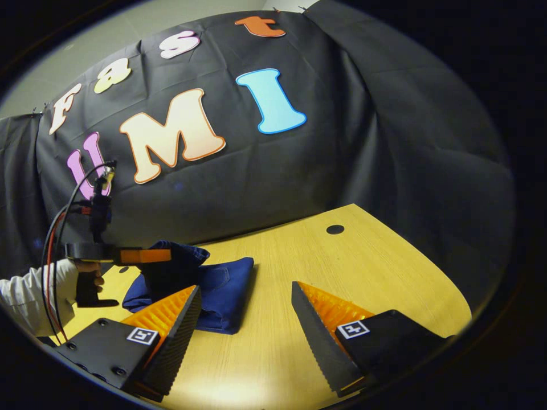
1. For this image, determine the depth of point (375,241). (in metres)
about 0.400 metres
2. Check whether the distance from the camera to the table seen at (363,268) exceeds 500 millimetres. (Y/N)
N
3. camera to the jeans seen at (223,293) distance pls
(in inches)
about 12.1 inches
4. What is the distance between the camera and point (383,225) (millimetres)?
about 447 millimetres
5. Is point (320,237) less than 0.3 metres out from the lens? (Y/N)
N
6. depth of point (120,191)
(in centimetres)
about 51.5 centimetres
